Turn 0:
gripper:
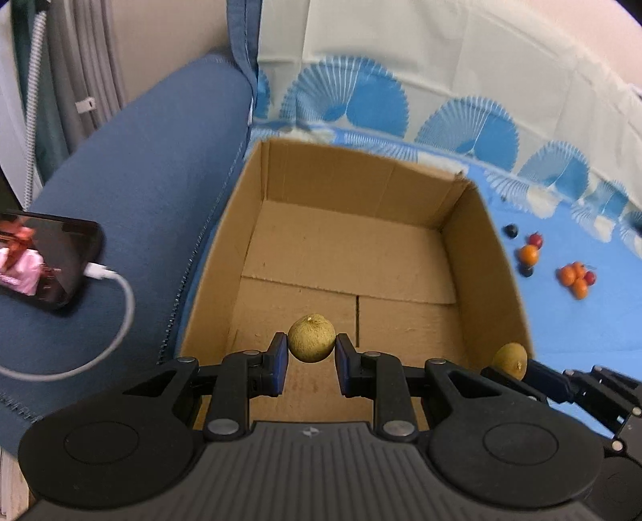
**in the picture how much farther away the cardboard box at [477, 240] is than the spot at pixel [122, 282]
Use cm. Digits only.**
15.3

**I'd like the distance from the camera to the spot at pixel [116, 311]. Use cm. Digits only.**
16.8

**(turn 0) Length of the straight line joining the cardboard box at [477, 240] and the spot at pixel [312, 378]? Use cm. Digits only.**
24.4

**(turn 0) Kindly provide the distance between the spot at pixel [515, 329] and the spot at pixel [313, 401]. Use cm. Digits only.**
20.2

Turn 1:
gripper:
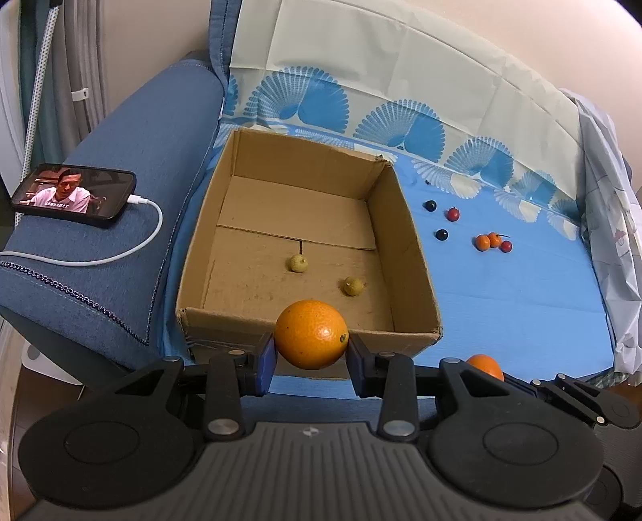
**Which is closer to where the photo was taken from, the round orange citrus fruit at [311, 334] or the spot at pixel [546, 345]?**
round orange citrus fruit at [311, 334]

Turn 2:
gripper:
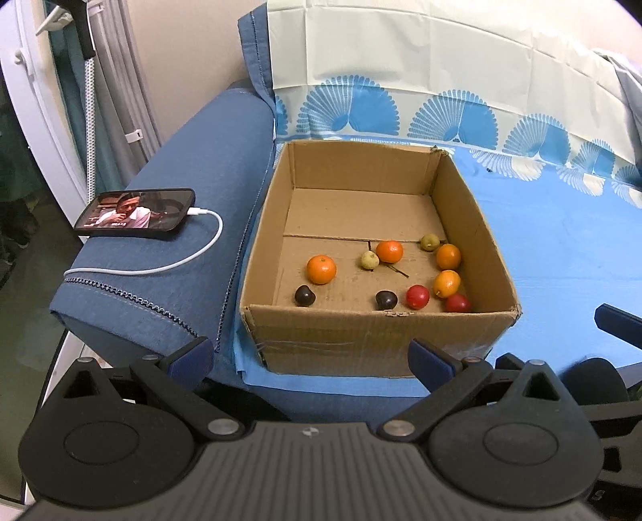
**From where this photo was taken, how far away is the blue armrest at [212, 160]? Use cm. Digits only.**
41.5

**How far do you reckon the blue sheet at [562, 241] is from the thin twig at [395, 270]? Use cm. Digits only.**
41.7

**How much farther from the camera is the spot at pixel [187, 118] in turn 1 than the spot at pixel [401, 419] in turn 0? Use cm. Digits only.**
36.5

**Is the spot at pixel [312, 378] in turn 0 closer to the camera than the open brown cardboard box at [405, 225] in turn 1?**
Yes.

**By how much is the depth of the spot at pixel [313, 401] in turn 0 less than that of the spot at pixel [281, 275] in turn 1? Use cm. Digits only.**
15.9

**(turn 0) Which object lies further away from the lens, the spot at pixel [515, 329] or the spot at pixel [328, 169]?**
spot at pixel [328, 169]

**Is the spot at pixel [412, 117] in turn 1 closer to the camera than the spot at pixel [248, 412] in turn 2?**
No.

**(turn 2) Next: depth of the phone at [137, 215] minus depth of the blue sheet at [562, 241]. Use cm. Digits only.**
-17.3

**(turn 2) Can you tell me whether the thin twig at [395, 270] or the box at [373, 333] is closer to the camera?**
box

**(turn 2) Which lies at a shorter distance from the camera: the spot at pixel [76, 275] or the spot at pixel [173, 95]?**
spot at pixel [76, 275]

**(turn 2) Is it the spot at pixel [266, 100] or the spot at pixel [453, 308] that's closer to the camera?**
spot at pixel [453, 308]

